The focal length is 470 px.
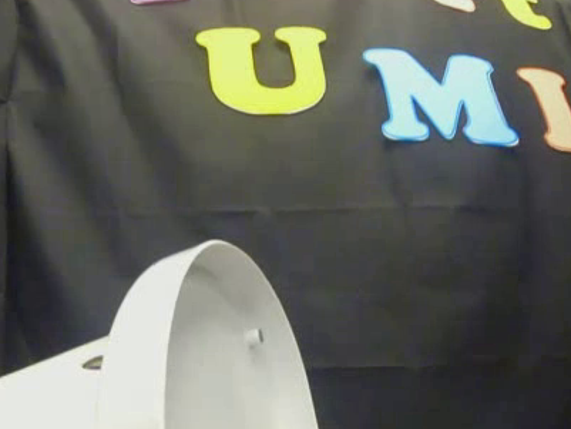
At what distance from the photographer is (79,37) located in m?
0.94

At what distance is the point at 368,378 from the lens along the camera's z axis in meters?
0.88

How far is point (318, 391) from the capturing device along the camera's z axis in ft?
2.86

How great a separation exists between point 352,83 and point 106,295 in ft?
2.37

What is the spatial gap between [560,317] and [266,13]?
990mm

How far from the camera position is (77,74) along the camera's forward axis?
0.91 meters

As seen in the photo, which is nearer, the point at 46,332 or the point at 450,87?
the point at 46,332

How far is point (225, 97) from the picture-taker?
95.1 centimetres

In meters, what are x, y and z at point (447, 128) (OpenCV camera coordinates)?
(0.355, -0.232, 0.969)

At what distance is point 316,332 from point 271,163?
0.39 meters

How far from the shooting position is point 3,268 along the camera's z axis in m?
0.79

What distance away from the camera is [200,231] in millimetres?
905

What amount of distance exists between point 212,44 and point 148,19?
173 millimetres

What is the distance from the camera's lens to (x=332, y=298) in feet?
2.95

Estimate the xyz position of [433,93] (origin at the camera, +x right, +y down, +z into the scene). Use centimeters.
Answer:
(33.5, -32.6, 98.1)

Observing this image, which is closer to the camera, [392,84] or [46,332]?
[46,332]

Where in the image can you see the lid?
[211, 404]
